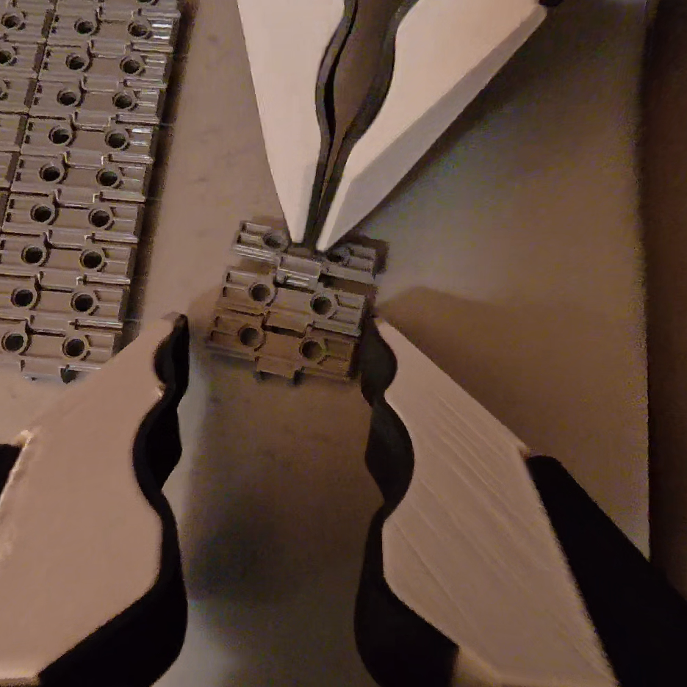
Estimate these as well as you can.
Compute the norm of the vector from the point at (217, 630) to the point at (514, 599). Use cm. 8.7
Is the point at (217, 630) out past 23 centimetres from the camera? No
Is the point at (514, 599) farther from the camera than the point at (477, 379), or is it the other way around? point at (477, 379)
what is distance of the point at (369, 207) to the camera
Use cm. 14.4
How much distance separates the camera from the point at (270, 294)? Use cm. 15.3
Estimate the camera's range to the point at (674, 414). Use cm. 15.2
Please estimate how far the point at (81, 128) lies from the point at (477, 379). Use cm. 12.9
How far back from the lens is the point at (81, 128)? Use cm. 16.5
